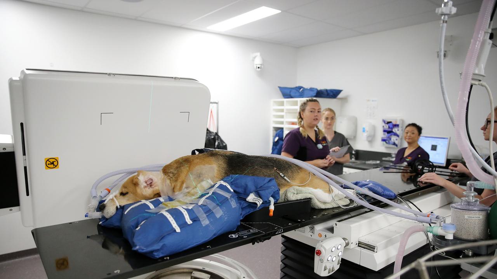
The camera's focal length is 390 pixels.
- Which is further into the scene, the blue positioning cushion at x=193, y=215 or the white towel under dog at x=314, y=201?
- The white towel under dog
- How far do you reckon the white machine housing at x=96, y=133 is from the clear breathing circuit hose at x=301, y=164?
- 0.84 metres
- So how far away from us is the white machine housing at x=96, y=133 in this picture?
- 1.58 metres
